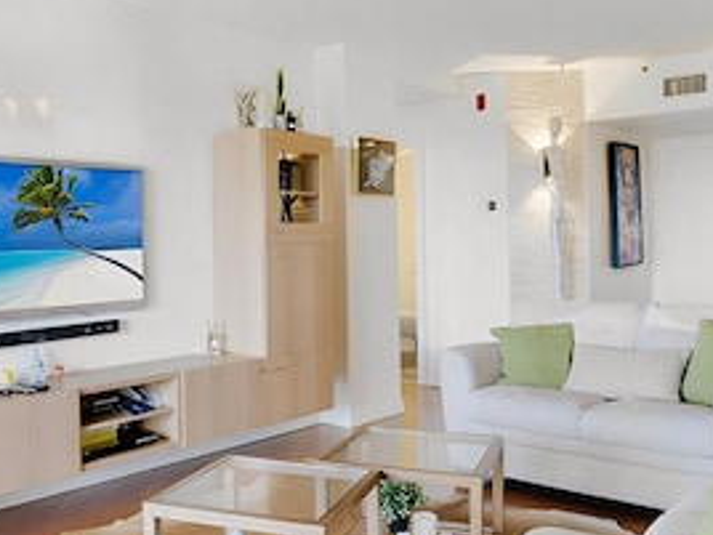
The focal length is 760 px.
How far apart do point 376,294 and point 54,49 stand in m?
2.69

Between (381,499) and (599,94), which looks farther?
(599,94)

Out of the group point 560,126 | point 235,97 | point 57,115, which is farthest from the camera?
point 560,126

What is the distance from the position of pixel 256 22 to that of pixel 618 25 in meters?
2.30

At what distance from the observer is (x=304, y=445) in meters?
4.75

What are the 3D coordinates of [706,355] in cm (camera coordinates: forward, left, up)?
(369, -161, -40)

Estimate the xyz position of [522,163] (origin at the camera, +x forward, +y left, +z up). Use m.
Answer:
(6.36, -1.34, 0.86)

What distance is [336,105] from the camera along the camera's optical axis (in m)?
5.18

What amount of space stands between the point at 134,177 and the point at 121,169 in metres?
0.09

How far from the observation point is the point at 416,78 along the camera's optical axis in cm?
582

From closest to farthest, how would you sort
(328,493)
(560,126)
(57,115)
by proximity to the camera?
(328,493)
(57,115)
(560,126)

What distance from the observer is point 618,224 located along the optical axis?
22.3 feet

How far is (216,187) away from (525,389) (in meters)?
2.16

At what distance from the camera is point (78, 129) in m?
3.96

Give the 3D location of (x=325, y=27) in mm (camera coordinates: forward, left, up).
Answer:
(4726, 205, 1499)

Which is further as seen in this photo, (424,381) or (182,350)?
(424,381)

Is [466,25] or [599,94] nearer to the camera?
[466,25]

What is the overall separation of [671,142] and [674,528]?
5.81m

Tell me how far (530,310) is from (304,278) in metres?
1.37

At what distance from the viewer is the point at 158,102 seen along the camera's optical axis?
4.33 metres

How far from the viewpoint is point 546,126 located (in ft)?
20.9

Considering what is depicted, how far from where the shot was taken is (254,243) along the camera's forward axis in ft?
14.7

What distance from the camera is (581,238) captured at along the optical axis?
6.47 metres
